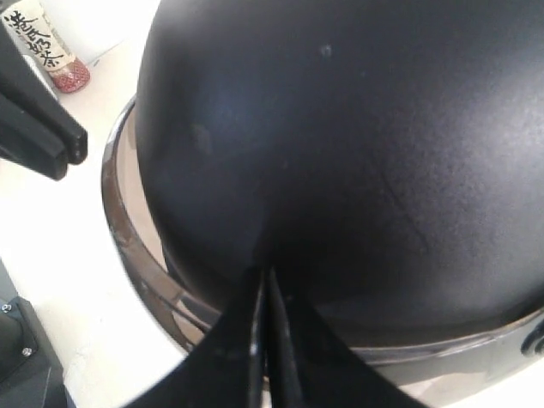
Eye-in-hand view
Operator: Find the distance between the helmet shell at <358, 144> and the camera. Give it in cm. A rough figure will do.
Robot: 10 cm
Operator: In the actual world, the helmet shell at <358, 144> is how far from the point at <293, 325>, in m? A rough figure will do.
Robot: 0.04 m
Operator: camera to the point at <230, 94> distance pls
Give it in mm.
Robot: 108 mm
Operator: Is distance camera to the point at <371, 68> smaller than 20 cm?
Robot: yes
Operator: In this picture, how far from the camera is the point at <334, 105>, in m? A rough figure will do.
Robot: 0.10 m
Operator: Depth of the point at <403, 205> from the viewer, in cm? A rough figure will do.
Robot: 10 cm
